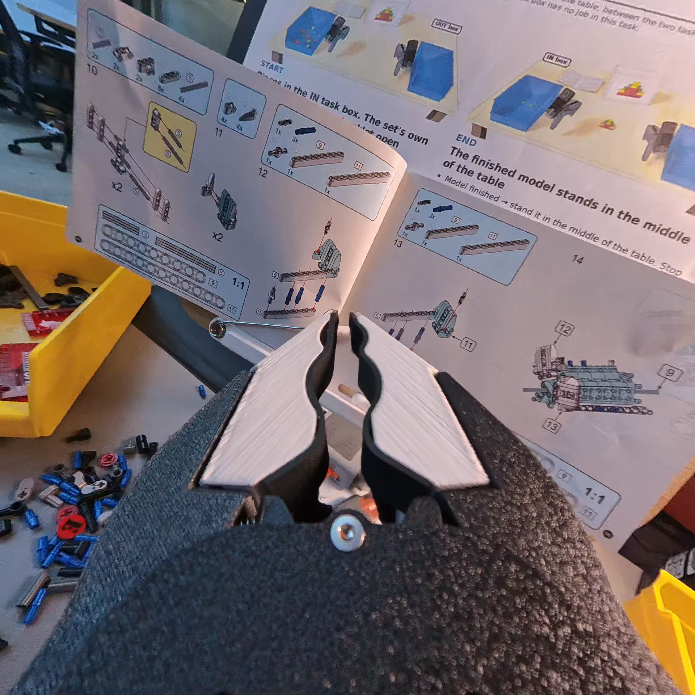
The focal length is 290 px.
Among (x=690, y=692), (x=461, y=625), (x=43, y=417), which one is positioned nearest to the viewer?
(x=461, y=625)

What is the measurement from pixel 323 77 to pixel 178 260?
0.139m

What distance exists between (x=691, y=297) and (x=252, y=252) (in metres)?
0.215

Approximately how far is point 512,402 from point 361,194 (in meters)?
0.137

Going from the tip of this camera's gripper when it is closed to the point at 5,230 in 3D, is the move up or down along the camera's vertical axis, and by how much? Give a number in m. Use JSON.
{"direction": "up", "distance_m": 0.135}

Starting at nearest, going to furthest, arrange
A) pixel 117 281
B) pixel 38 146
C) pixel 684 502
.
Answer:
pixel 117 281
pixel 684 502
pixel 38 146

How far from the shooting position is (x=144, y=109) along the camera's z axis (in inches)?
6.00

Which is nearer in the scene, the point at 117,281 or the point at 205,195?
the point at 205,195

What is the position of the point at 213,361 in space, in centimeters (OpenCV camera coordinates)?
(-17.9, 1.9, 38.8)

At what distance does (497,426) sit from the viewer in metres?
0.077

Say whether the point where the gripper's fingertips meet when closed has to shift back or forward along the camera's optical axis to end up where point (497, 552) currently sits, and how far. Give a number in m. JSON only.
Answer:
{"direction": "back", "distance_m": 0.103}

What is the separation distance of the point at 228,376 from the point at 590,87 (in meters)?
0.394

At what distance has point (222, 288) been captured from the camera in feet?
0.583

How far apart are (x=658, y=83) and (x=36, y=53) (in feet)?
13.188

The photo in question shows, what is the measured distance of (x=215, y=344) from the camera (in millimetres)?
415

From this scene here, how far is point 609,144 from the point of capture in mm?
140

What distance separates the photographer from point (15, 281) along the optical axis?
0.370 m

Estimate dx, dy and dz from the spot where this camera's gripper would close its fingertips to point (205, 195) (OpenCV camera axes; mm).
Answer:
(-78, -70, 8)

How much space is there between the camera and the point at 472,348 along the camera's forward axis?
0.529ft

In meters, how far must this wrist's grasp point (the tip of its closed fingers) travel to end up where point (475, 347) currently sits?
0.073

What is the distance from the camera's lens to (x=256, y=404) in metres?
0.084

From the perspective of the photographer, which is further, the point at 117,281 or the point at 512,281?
the point at 117,281

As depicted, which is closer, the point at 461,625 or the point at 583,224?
the point at 461,625

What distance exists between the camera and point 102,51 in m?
0.146

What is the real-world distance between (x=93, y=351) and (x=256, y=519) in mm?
335

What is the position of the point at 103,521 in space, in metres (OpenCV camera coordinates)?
(-0.182, 0.130, 0.218)

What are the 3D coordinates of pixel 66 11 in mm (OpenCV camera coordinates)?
(-2281, -2732, 2370)
